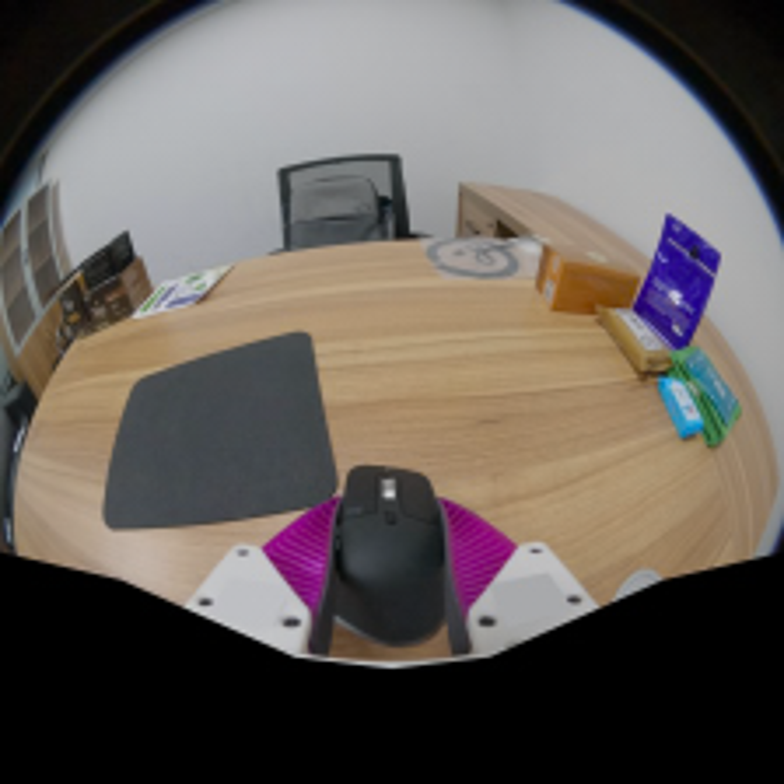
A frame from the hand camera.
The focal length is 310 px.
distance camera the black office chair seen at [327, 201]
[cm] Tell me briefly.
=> 77.9 centimeters, roughly.
